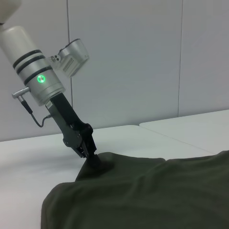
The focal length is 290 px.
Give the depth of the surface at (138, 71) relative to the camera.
Estimated at 934 mm.

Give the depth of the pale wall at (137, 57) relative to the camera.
Estimated at 921 mm.

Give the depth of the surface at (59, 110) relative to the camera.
Estimated at 538 mm.

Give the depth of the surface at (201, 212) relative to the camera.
Estimated at 397 mm.

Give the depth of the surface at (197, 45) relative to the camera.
Estimated at 1017 mm.

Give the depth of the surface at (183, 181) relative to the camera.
Estimated at 491 mm.

